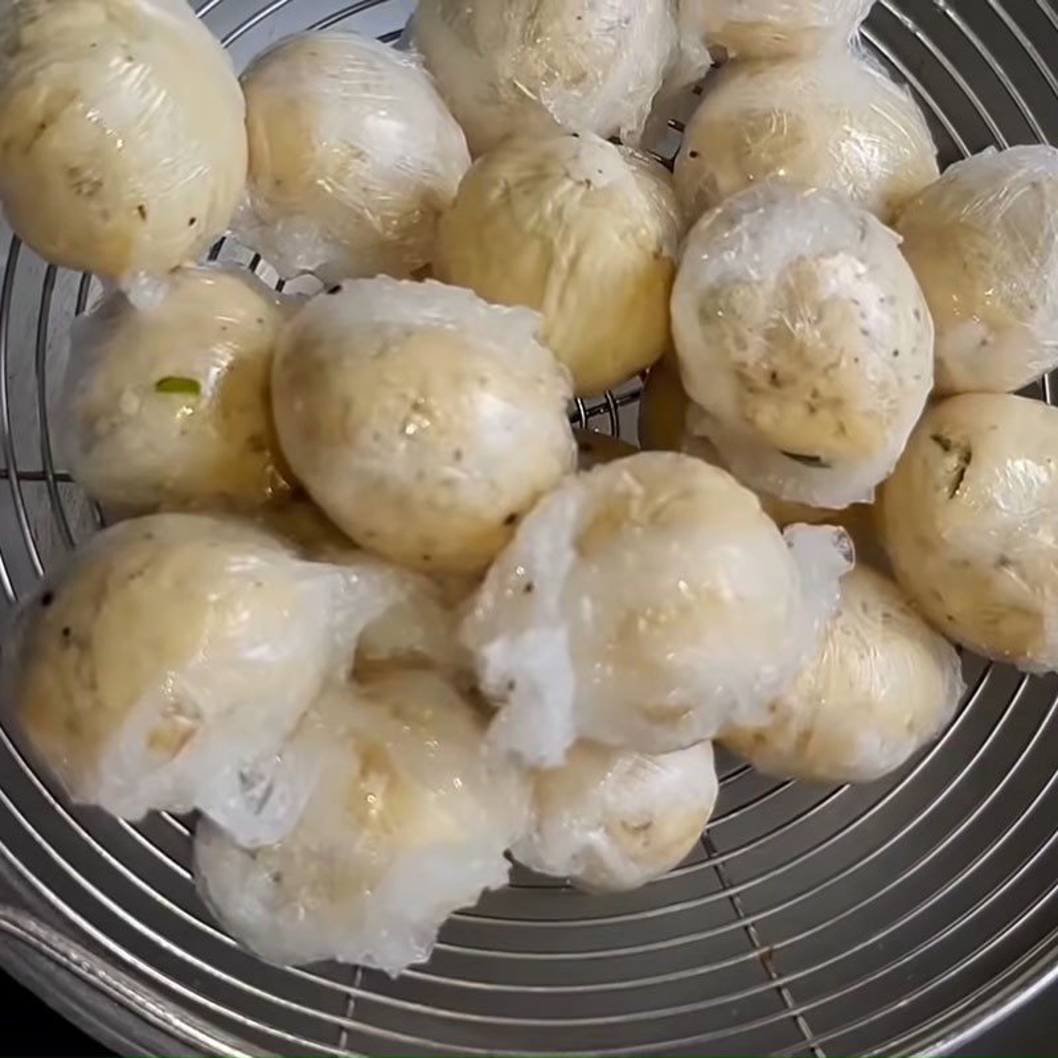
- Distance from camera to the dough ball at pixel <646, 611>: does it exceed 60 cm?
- No.
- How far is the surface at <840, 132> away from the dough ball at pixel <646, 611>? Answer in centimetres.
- Around 10.0 cm, point to point.
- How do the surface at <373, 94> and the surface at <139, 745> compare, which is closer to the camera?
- It looks like the surface at <139, 745> is nearer.
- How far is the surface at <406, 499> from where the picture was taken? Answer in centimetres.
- Estimated at 28.8 cm.
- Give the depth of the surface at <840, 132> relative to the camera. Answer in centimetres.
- 33.4 cm, roughly.
